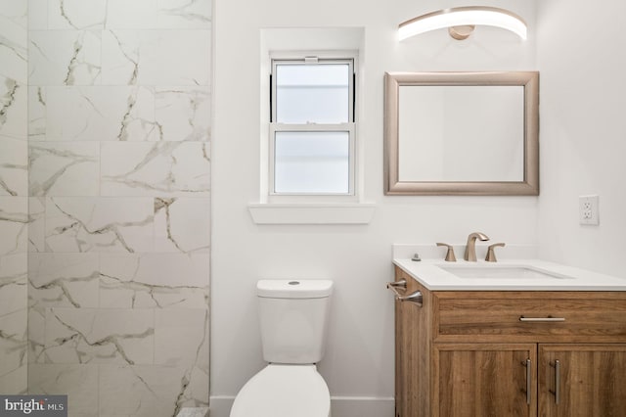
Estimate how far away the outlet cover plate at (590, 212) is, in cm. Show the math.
Endpoints: (588, 195), (589, 225)
Actual size ~ 11.3 cm
Apparent size = sqrt((589 - 588)**2 + (225 - 195)**2) = 30 px
Focal length ~ 350 px
Distance = focal length * actual size / apparent size = 350 * 11.3 / 30 = 131.8 cm
